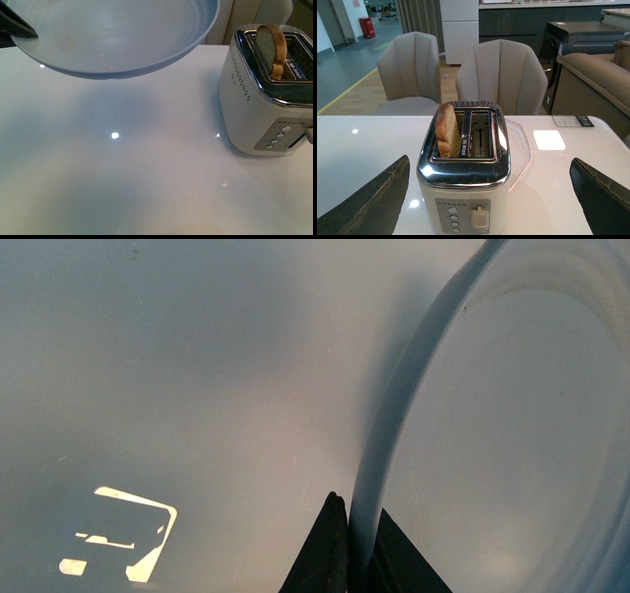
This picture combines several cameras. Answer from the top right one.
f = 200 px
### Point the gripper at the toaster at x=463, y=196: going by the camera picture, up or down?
down

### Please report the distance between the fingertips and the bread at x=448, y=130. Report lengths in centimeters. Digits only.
24.5

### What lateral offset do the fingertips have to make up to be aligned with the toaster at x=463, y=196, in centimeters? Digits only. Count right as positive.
-2.2

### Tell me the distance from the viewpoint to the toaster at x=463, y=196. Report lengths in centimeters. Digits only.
27.5

